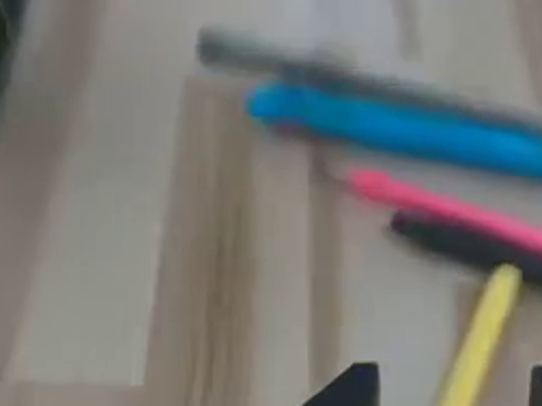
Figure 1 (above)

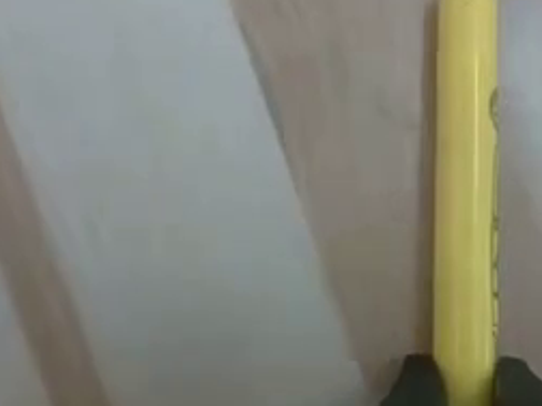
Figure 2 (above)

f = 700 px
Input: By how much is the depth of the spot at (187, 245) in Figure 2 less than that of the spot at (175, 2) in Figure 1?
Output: 18.0 centimetres
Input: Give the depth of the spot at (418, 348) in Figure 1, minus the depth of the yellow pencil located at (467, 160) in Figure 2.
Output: 10.6 centimetres
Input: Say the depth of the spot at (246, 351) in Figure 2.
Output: approximately 9.3 centimetres
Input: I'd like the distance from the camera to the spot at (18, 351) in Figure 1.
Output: approximately 18.9 centimetres
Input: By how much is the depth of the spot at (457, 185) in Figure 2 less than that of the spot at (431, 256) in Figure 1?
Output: 12.6 centimetres
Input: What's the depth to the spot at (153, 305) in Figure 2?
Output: approximately 9.3 centimetres
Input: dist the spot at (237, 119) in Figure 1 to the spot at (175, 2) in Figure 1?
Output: approximately 5.9 centimetres
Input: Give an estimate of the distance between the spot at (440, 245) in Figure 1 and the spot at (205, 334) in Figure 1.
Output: approximately 7.6 centimetres
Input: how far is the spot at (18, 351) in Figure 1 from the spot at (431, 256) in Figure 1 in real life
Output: approximately 12.0 centimetres
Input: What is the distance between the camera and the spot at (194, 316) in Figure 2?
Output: approximately 9.3 centimetres
